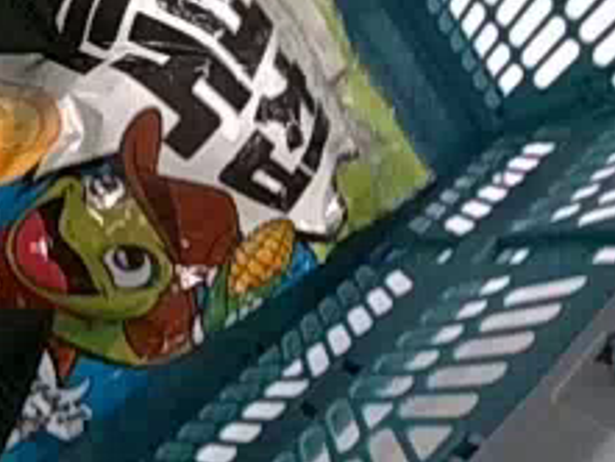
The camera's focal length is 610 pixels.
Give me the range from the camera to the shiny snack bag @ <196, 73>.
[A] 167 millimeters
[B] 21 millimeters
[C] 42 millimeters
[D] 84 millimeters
[A]

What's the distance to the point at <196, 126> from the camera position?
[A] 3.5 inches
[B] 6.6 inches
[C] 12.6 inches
[B]

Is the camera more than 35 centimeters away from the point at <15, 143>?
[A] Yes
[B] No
[B]

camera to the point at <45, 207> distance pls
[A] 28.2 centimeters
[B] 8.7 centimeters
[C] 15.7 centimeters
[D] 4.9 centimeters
[C]

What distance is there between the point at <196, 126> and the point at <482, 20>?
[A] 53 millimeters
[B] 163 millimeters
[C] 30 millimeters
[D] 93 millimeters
[B]

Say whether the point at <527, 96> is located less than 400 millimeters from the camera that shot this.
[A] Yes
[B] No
[A]

